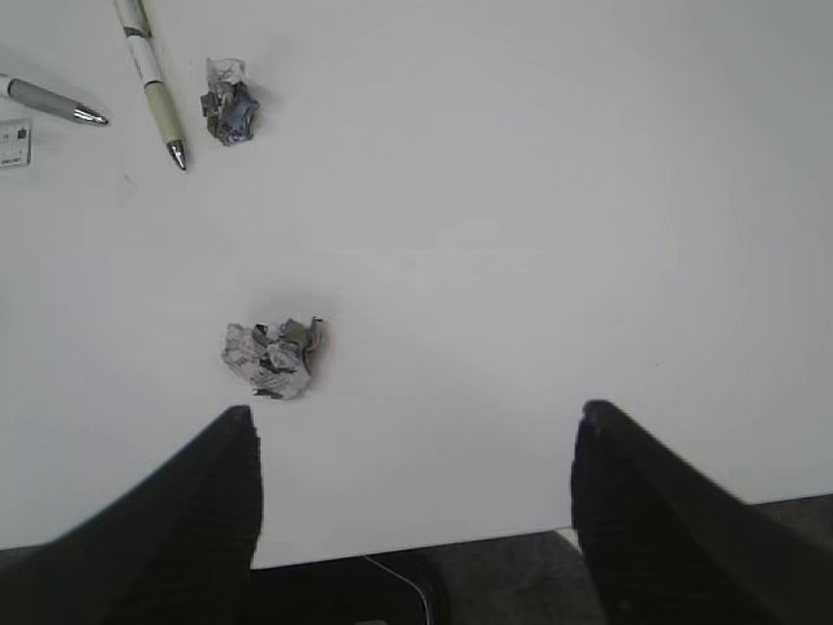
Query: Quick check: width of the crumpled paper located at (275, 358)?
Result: Approx. 0.044 m.
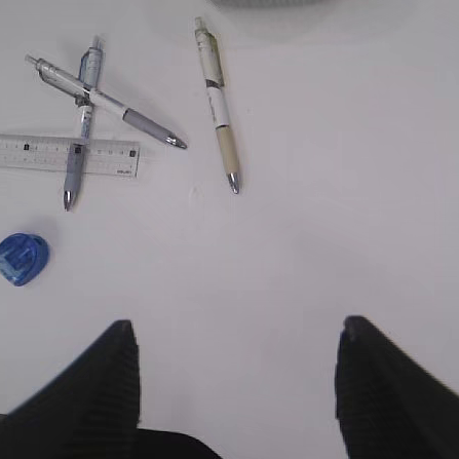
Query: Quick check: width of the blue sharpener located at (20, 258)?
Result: Approx. 0.043 m.
